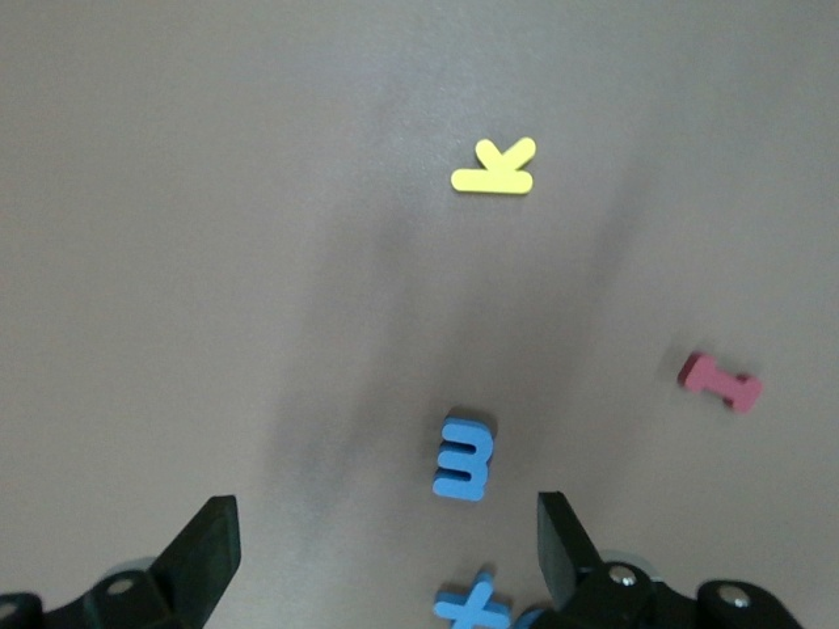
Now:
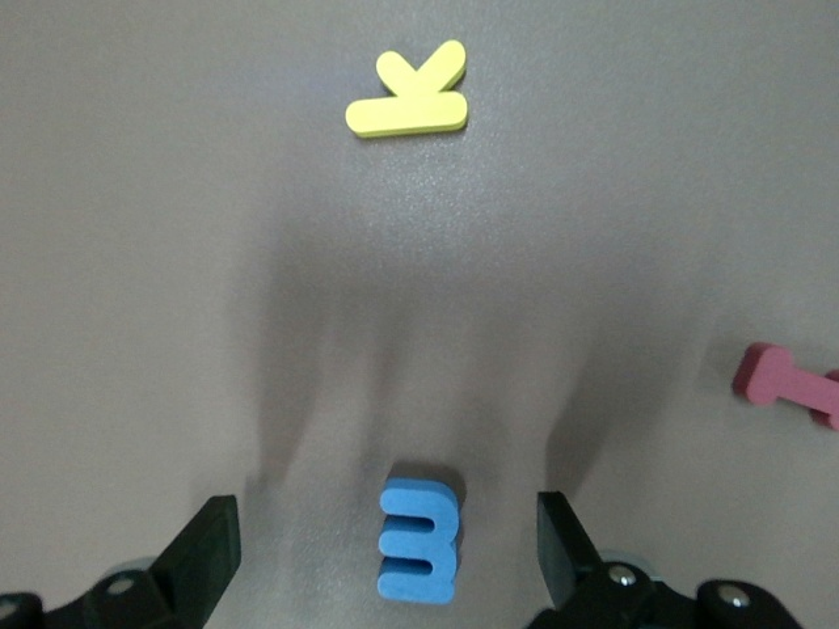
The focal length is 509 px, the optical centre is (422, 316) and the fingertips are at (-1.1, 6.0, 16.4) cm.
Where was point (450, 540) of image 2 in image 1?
[485, 460]
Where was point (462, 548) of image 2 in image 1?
[491, 466]
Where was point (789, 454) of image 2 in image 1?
[706, 425]
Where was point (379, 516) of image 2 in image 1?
[438, 441]
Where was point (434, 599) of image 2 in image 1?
[469, 497]
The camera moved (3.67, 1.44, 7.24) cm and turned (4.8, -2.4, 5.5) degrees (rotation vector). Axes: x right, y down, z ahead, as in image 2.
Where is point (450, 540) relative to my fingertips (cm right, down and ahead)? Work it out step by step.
Match in image 1: (485, 460)
Lens distortion: small
Without the rotation = (485, 460) rotated by (-4.8, 2.4, -5.5) degrees = (525, 500)
Disparity in x = 525 − 450 = 75 px
Pixels from centre = 525 − 422 = 103 px
Depth = (focal length × move right − pixels from centre × move ahead) ÷ disparity = (509 × 3.67 − 103 × 7.24) ÷ 75 = (1868.03 − 745.72) ÷ 75 = 1122.31 ÷ 75 = 15.0 cm
Right of the camera = (x − centre x) × depth ÷ focal length = (450 − 422) × 15.0 ÷ 509 = 0.8 cm
Down from the camera = (y − centre y) × depth ÷ focal length = (540 − 316) × 15.0 ÷ 509 = 6.6 cm
From the fingertips = (right, down, depth) − fingertips = (0.8, 6.6, 15.0) − (-1.1, 6.0, 16.4) = (1.9, 0.6, -1.4) cm
Between the fingers? yes
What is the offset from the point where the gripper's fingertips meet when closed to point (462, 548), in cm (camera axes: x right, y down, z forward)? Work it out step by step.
Match in image 1: (491, 466)
Lens distortion: small
Without the rotation = (491, 466) rotated by (-4.8, 2.4, -5.5) degrees = (532, 506)
Disparity in x = 532 − 462 = 70 px
Pixels from centre = 532 − 422 = 110 px
Depth = (focal length × move right − pixels from centre × move ahead) ÷ disparity = (509 × 3.67 − 110 × 7.24) ÷ 70 = (1868.03 − 796.4) ÷ 70 = 1071.63 ÷ 70 = 15.3 cm
Right of the camera = (x − centre x) × depth ÷ focal length = (462 − 422) × 15.3 ÷ 509 = 1.2 cm
Down from the camera = (y − centre y) × depth ÷ focal length = (548 − 316) × 15.3 ÷ 509 = 7.0 cm
From the fingertips = (right, down, depth) − fingertips = (1.2, 7.0, 15.3) − (-1.1, 6.0, 16.4) = (2.3, 1.0, -1.1) cm
Between the fingers? maybe
